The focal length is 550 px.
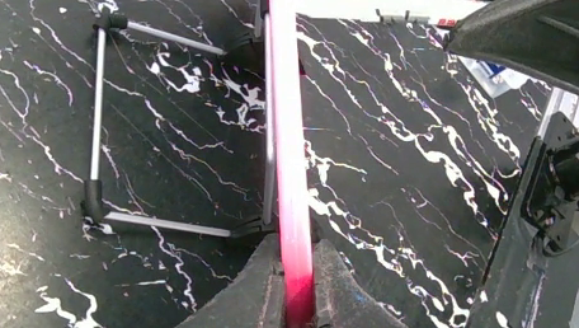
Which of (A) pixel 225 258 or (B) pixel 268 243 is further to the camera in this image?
(A) pixel 225 258

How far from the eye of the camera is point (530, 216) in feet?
1.92

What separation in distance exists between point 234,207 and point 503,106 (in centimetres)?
39.8

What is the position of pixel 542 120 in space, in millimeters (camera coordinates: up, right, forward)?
(56, 323, 688)

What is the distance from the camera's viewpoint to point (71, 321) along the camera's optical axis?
1.048 ft

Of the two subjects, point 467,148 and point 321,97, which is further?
point 467,148

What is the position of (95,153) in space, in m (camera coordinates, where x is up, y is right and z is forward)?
(0.007, -0.126, 0.363)

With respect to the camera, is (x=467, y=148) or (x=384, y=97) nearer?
(x=384, y=97)

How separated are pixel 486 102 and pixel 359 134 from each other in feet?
0.70

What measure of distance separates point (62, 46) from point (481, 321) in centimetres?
41.9

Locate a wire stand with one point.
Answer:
[97,125]

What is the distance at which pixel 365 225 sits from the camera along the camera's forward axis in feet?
1.52

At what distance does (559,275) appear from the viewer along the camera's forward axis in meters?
0.58

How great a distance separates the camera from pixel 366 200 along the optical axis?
476mm

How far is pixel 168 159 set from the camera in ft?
1.28

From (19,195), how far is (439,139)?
1.291 ft

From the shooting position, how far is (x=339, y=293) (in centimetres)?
9.8

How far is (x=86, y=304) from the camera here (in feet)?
1.07
